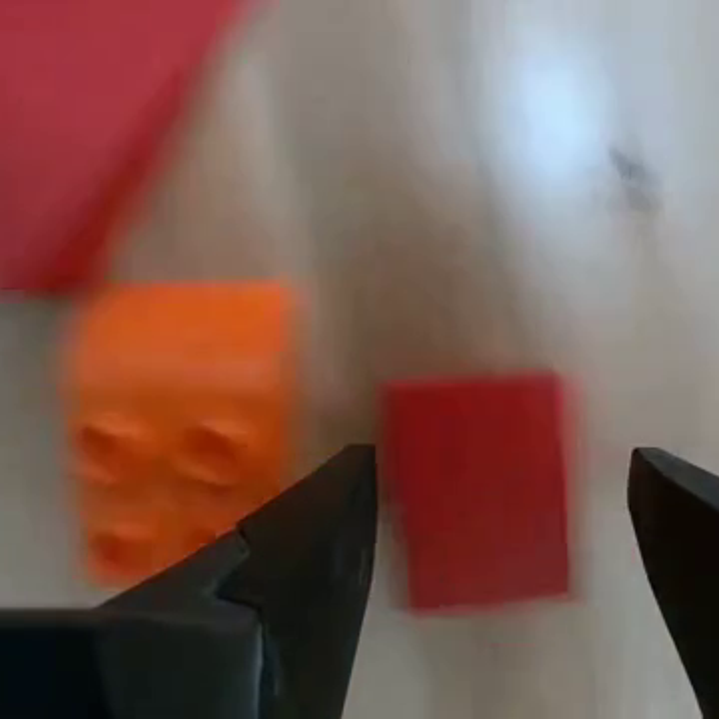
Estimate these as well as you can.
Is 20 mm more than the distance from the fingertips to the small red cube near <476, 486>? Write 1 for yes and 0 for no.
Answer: 1
